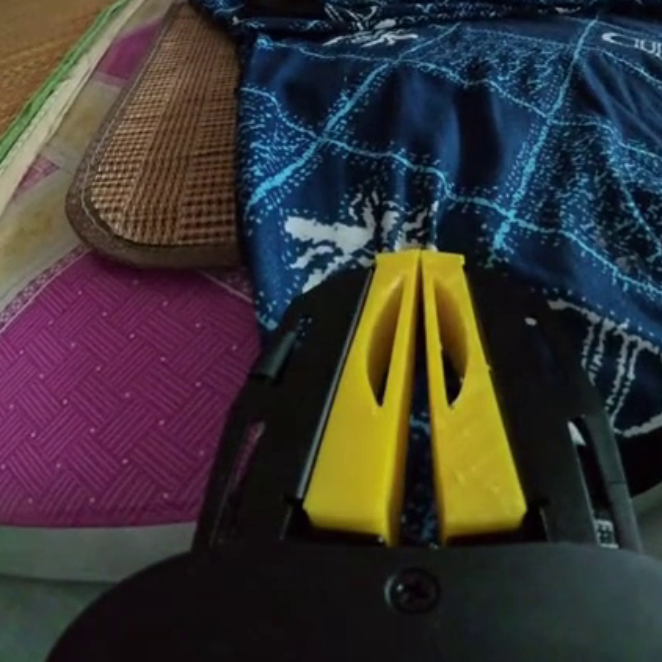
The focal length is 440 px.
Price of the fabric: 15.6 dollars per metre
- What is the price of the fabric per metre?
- The fabric costs 15.6 dollars per metre.
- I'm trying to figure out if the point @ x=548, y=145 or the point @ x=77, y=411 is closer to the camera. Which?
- the point @ x=77, y=411
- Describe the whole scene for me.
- A gripper reaches in from the bottom of the view toward a dark blue cloth with light blue lines and white designs. To the left, a brown woven piece with a rounded corner lies on magenta and beige patterned fabric. A brown wood-like surface shows in the top left corner.
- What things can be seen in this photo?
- There is dark blue patterned fabric, a woven brown mat or pad, a magenta patterned cloth, a wooden-looking surface and a black and yellow gripper.
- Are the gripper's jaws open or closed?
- Closed or nearly closed
